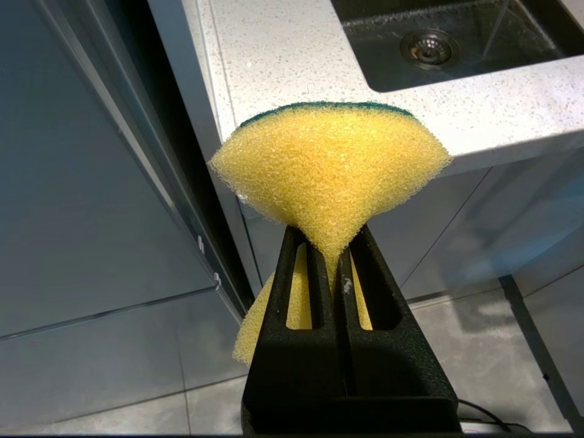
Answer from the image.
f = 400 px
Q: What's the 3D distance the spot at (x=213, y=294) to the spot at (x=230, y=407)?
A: 80.5 cm
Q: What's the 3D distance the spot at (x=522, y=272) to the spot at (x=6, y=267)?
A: 113.5 cm
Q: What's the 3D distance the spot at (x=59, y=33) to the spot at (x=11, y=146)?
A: 6.7 cm
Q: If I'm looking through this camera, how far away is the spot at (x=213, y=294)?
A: 41.1 cm
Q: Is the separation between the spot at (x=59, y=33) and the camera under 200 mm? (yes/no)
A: yes
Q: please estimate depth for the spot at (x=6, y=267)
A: 26.5 cm
